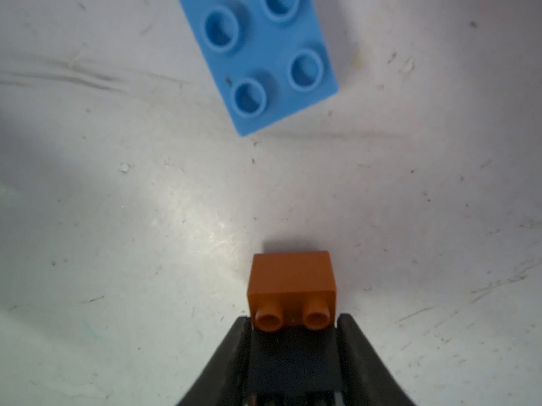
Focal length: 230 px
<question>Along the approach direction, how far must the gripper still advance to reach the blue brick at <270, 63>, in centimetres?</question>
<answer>About 0.8 centimetres along the axis.</answer>
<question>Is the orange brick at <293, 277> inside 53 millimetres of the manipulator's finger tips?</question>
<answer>Yes</answer>
